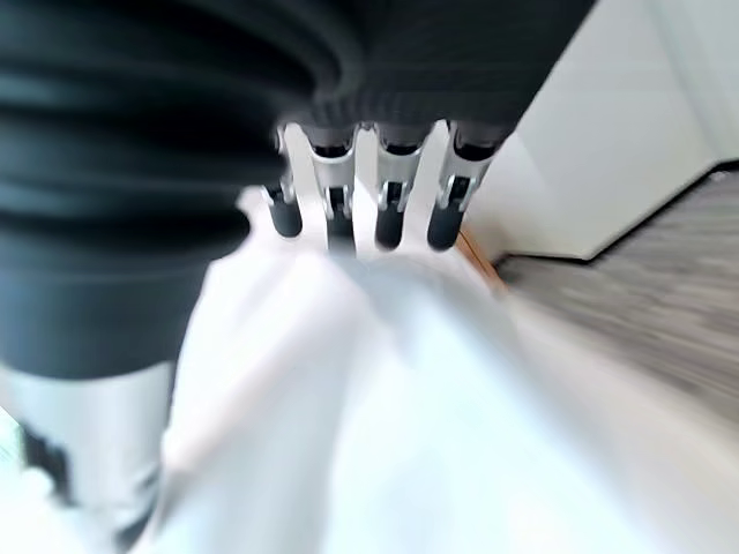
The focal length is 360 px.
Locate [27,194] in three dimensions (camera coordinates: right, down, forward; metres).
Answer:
(-0.054, -0.017, 0.060)

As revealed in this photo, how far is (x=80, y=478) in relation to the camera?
10.4 cm

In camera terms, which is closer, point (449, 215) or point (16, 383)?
point (16, 383)

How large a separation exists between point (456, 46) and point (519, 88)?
19mm

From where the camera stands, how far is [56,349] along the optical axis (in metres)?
0.079

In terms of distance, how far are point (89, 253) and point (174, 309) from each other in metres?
0.025

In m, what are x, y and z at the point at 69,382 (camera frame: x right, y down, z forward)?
(-0.067, 0.021, 0.087)

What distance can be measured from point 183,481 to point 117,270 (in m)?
0.148

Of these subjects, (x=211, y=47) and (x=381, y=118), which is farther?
(x=381, y=118)

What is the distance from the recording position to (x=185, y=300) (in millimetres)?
86

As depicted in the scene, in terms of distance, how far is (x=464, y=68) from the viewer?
6.7 centimetres

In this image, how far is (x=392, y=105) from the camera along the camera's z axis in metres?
0.075

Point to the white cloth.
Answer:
(440, 416)

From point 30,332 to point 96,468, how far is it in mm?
51

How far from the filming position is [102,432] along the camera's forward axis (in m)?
0.098

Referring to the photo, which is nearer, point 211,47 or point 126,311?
point 211,47

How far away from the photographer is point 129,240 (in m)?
0.064

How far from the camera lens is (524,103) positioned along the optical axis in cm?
7.7
